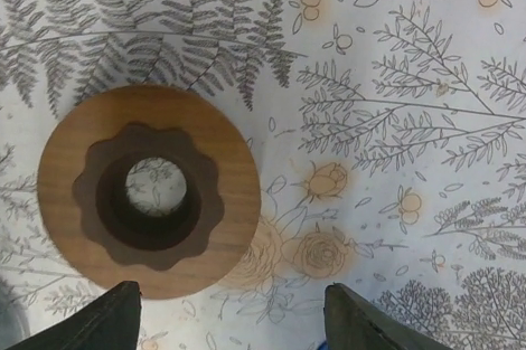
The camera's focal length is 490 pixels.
**Question:** What lateral correction lines the TCP up with the round wooden holder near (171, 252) in centimeters? Roughly is fine. Write numbers in words.
**Answer:** Three centimetres left.

**Question:** how far forward along the tool axis is the round wooden holder relative to the finger tips
[centimeters] Roughly is fine. Write numbers in words.
**Answer:** Five centimetres.

